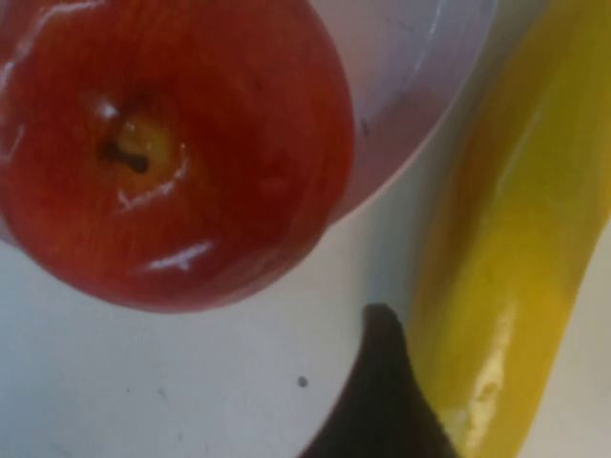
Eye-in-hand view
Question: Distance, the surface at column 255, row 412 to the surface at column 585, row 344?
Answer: approximately 10.7 centimeters

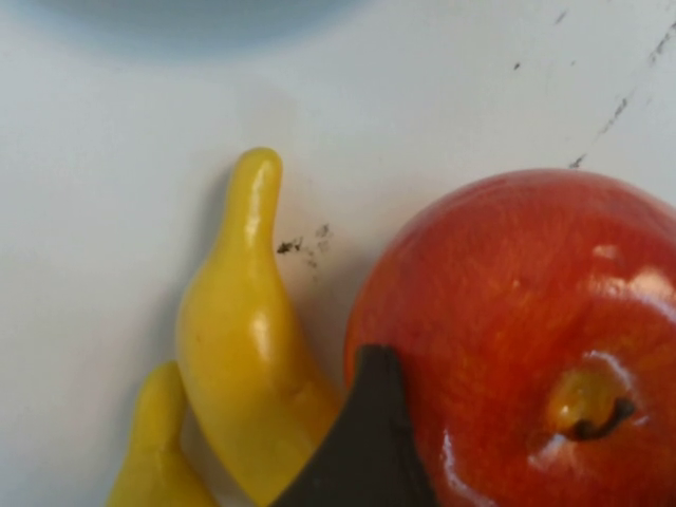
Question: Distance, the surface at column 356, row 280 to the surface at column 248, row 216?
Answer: approximately 3.6 centimeters

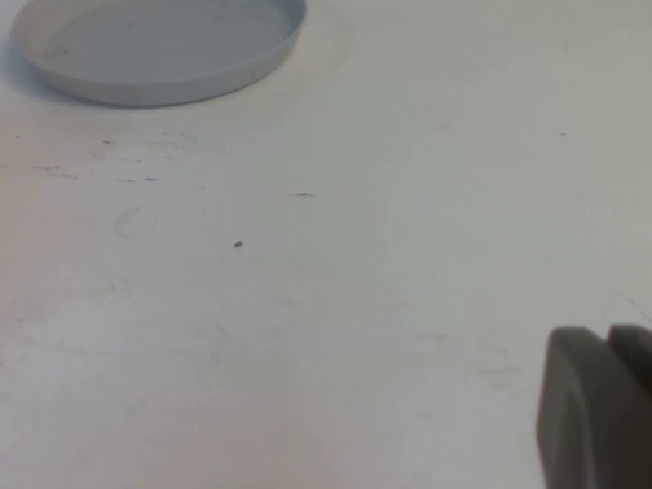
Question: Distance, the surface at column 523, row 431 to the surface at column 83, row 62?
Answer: approximately 34.3 centimeters

